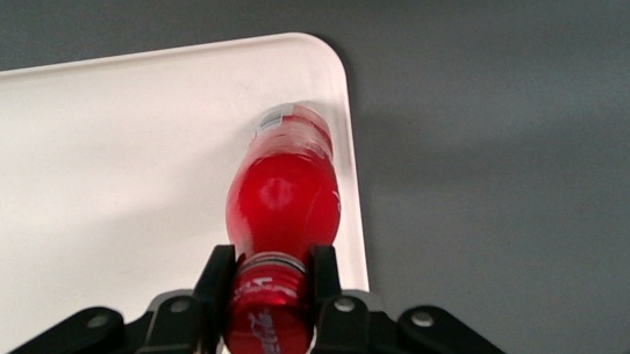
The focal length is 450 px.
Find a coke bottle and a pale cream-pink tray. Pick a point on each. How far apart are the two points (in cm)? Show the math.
Coke bottle: pixel (281, 188), depth ≈ 18.2 cm
Pale cream-pink tray: pixel (71, 175), depth ≈ 32.2 cm
Offset in the image plane ≈ 15.7 cm
Depth offset = 32.2 − 18.2 = 14.0 cm
Total distance = √(offset in the image plane² + depth offset²) = √(15.7² + 14.0²) = 21.0 cm
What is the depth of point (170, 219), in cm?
32.6
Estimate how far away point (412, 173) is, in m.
0.32
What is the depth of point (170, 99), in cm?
31.1
